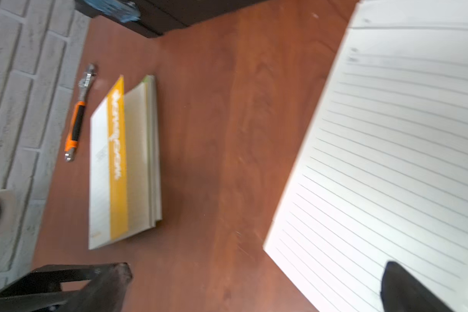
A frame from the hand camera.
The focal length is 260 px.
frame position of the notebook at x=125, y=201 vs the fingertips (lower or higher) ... higher
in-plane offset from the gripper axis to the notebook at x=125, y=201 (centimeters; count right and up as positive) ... -17, -14
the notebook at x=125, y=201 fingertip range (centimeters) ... 30
